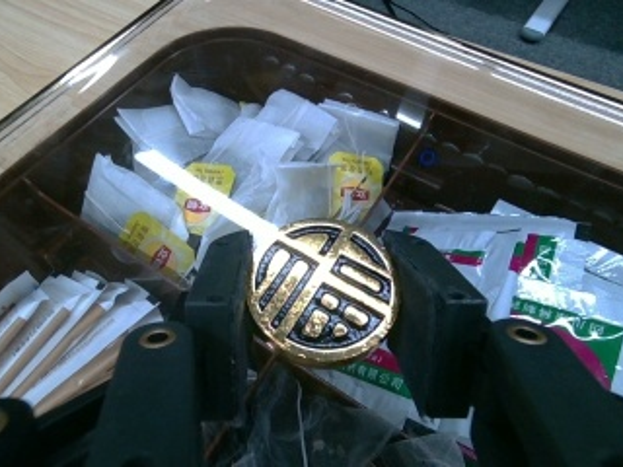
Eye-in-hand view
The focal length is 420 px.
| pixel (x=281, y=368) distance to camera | 0.136 m |
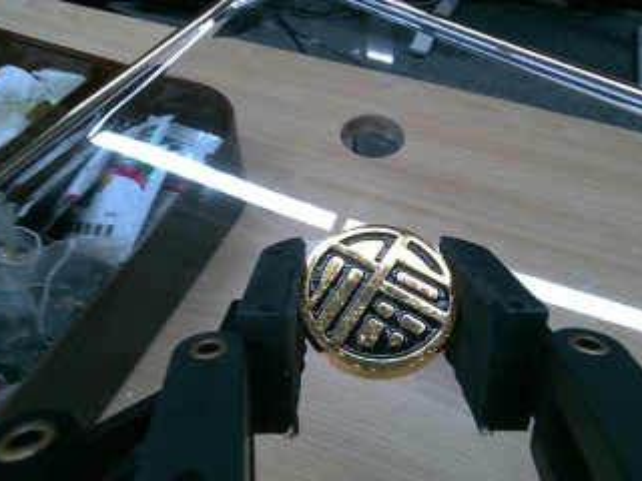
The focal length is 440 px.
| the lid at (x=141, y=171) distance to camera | 0.250 m |
